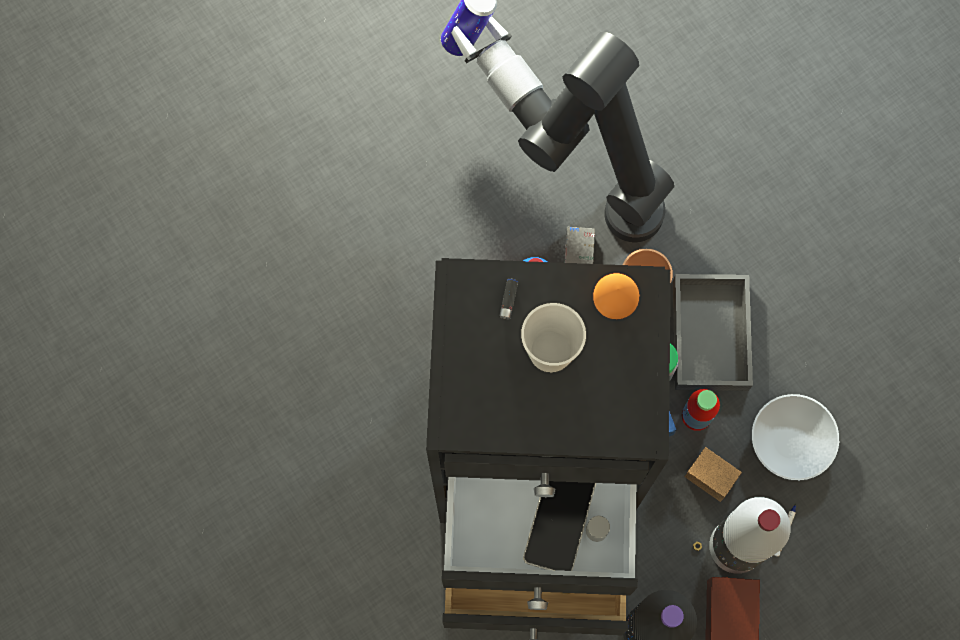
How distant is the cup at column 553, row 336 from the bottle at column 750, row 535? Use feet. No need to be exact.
2 ft.
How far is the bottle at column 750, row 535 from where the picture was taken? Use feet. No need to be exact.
8 ft.
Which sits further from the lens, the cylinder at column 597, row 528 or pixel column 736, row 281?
Pixel column 736, row 281.
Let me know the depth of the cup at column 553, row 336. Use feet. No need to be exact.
7 ft.
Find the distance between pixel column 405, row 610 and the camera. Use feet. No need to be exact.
8 ft.
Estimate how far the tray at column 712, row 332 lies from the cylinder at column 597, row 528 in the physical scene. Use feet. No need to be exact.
2 ft.
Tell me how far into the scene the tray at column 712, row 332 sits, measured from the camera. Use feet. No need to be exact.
9 ft.
